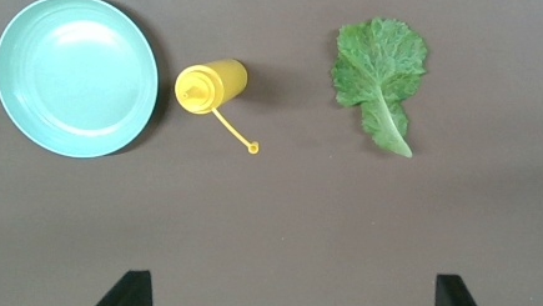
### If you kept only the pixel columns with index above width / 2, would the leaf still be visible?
yes

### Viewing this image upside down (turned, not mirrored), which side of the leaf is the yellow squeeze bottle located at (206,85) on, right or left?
right

